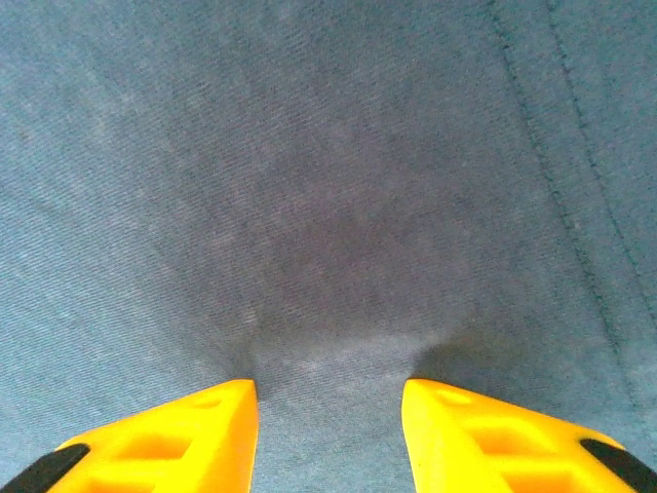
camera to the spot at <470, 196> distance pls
Its depth is about 7.0 centimeters.
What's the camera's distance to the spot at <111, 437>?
The camera is 6.6 centimeters from the spot at <111, 437>.
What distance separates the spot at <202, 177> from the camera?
Somewhere near 7.6 centimeters.
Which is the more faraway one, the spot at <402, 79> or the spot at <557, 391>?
The spot at <557, 391> is the more distant one.
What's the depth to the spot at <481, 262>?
It's roughly 7.5 centimeters from the lens.
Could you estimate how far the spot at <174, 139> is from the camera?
It's roughly 7.4 centimeters from the lens.
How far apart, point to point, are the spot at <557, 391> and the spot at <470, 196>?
approx 4.9 centimeters
